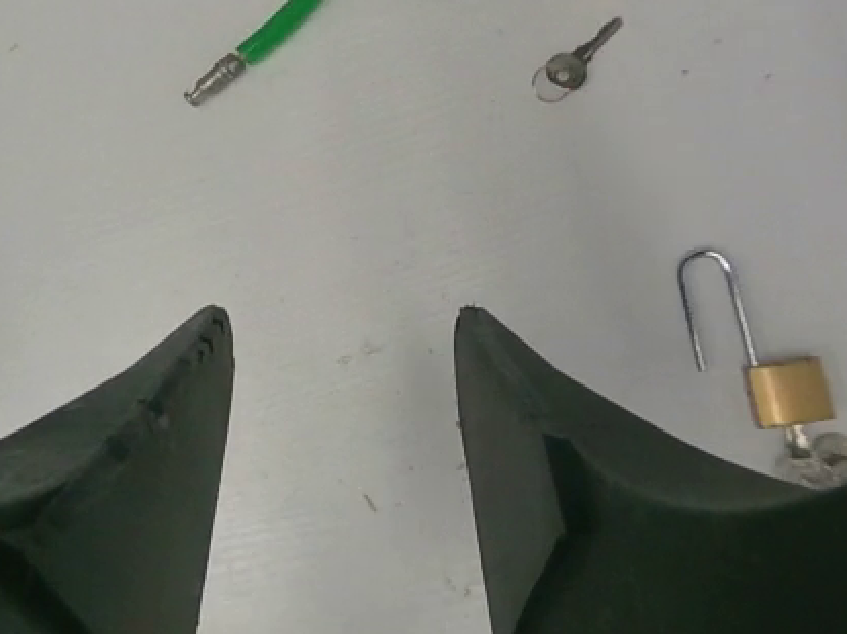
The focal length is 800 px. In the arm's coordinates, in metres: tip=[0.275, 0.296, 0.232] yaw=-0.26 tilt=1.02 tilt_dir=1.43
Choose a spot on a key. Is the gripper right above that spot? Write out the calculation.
Key: at (565, 72)
Going straight down, the gripper lands at: (442, 330)
Gap right in the image ~ 0.059 m
Gap up in the image ~ 0.119 m
Image right, in the arm's axes = (cos(yaw), sin(yaw)) = (cos(-0.26), sin(-0.26)) = (0.966, -0.257)
Image up, in the arm's axes = (-sin(yaw), cos(yaw)) = (0.257, 0.966)
Move = gap right * image right + gap up * image up = 0.059 * (0.966, -0.257) + 0.119 * (0.257, 0.966) = (0.088, 0.100) m
New position = tip + move = (0.275, 0.296) + (0.088, 0.100) = (0.363, 0.396) m
Length of the move = sqrt(0.088**2 + 0.100**2) = 0.133 m
Lined up (within 0.02 m)? 0.133 >= 0.02, so no
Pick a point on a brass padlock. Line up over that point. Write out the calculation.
Brass padlock: at (788, 389)
Going straight down, the gripper lands at: (442, 330)
Gap right in the image ~ 0.143 m
Gap up in the image ~ -0.025 m
Image right, in the arm's axes = (cos(yaw), sin(yaw)) = (cos(-0.26), sin(-0.26)) = (0.966, -0.257)
Image up, in the arm's axes = (-sin(yaw), cos(yaw)) = (0.257, 0.966)
Move = gap right * image right + gap up * image up = 0.143 * (0.966, -0.257) + (-0.025) * (0.257, 0.966) = (0.132, -0.061) m
New position = tip + move = (0.275, 0.296) + (0.132, -0.061) = (0.407, 0.235) m
Length of the move = sqrt(0.132**2 + (-0.061)**2) = 0.145 m
Lined up to begin with (within 0.02 m)? 0.145 >= 0.02, so no
